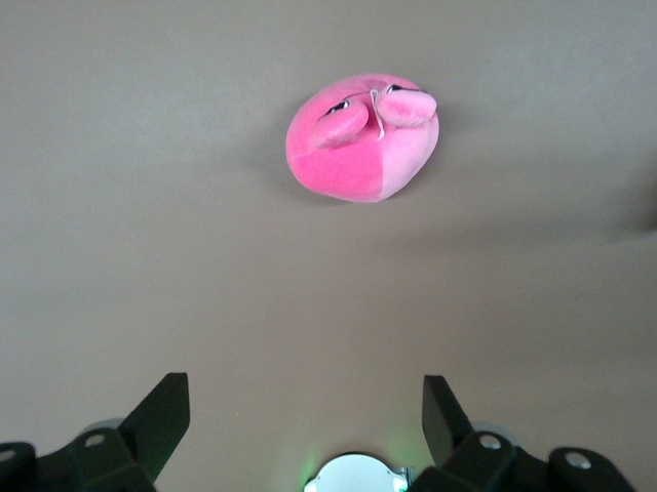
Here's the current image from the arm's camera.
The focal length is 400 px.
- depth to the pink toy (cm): 39.0
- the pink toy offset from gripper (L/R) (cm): right by 4.2
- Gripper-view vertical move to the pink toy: up
